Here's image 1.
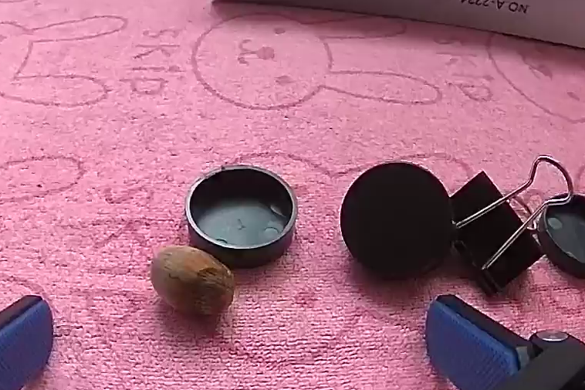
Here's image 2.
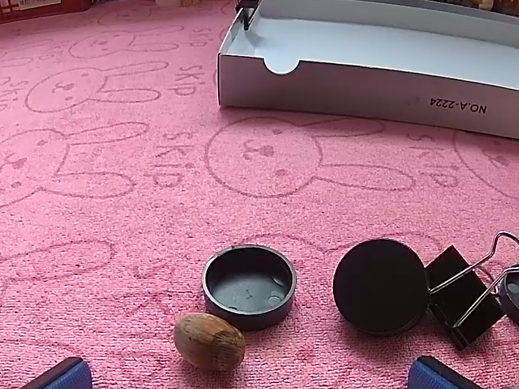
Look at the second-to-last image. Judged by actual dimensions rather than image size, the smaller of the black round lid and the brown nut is the brown nut.
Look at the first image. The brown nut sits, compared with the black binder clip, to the left in the photo.
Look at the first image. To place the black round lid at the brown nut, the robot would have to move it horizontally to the left in the image.
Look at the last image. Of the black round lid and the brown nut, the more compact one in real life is the brown nut.
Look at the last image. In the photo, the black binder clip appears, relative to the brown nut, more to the right.
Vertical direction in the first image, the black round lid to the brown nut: down.
